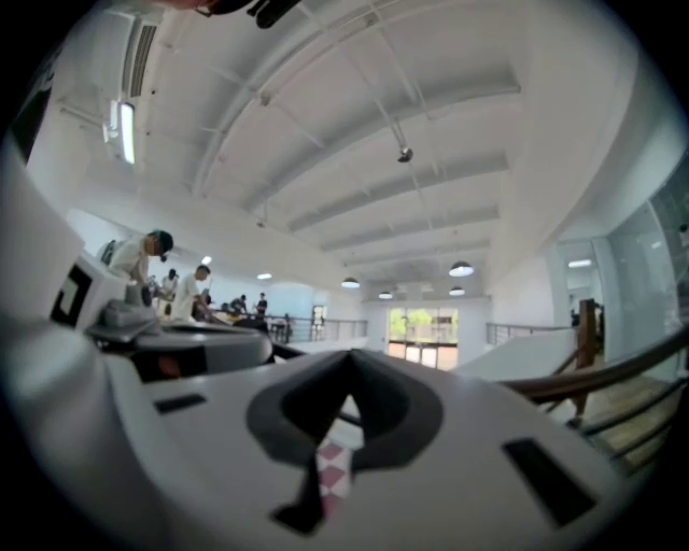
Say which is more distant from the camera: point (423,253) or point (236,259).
Point (423,253)

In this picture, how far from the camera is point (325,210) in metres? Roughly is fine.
4.1 metres

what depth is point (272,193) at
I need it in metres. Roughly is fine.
3.1 metres

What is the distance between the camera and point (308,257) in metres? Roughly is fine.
5.3 metres

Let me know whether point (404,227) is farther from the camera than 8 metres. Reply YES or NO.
NO

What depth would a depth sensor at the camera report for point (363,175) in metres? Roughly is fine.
3.0 metres

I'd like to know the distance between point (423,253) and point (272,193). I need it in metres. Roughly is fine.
4.8 metres

